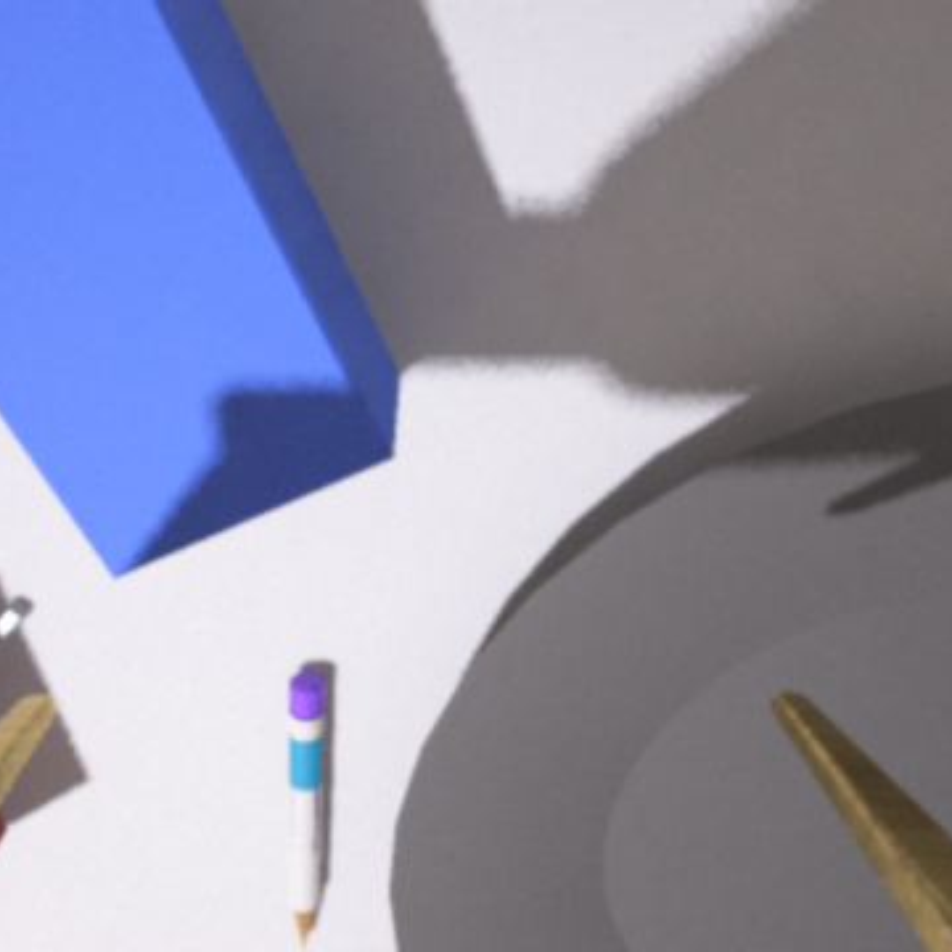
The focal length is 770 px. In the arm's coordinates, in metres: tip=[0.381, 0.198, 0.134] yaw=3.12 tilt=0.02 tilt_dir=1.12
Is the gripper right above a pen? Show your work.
Pen: pixel (305, 794)
Where the gripper would land: (415, 545)
Offset right in the image ≈ -0.026 m
Offset up in the image ≈ -0.062 m
Image right, in the arm's axes = (cos(yaw), sin(yaw)) = (cos(3.12), sin(3.12)) = (-1.000, 0.022)
Image up, in the arm's axes = (-sin(yaw), cos(yaw)) = (-0.022, -1.000)
Move = offset right · image right + offset up · image up = -0.026 · (-1.000, 0.022) + (-0.062) · (-0.022, -1.000) = (0.027, 0.061) m
Goal = tip + move = (0.381, 0.198) + (0.027, 0.061) = (0.408, 0.259) m
Length of the move = √(0.027² + 0.061²) = 0.067 m
Lined up (within 0.02 m)? 0.067 ≥ 0.02, so no
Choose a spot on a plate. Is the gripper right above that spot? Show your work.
Plate: pixel (924, 620)
Where the gripper would land: (415, 545)
Offset right in the image ≈ 0.110 m
Offset up in the image ≈ -0.017 m
Image right, in the arm's axes = (cos(yaw), sin(yaw)) = (cos(3.12), sin(3.12)) = (-1.000, 0.022)
Image up, in the arm's axes = (-sin(yaw), cos(yaw)) = (-0.022, -1.000)
Move = offset right · image right + offset up · image up = 0.110 · (-1.000, 0.022) + (-0.017) · (-0.022, -1.000) = (-0.110, 0.019) m
Goal = tip + move = (0.381, 0.198) + (-0.110, 0.019) = (0.271, 0.217) m
Length of the move = √((-0.110)² + 0.019²) = 0.112 m
Lined up (within 0.02 m)? 0.112 ≥ 0.02, so no
